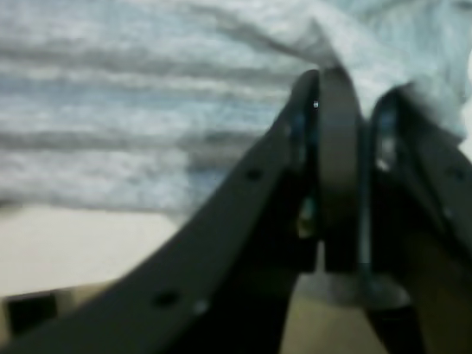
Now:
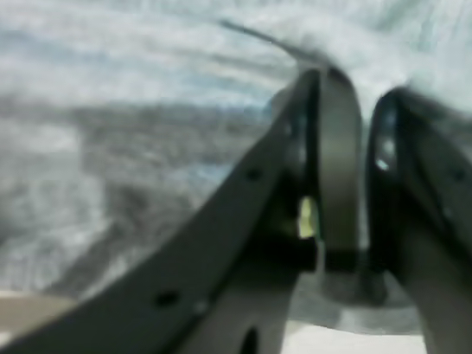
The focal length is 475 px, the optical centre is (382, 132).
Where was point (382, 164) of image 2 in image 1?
moved
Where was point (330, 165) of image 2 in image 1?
moved
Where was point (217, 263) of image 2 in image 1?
on the gripper
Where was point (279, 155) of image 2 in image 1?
on the gripper
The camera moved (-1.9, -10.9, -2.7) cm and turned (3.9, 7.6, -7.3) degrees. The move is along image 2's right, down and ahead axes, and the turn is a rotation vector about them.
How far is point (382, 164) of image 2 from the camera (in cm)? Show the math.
In image 1: it moved, so can't triangulate
Depth: about 9.8 cm
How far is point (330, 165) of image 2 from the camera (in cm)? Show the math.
In image 1: it moved, so can't triangulate
Depth: about 9.5 cm
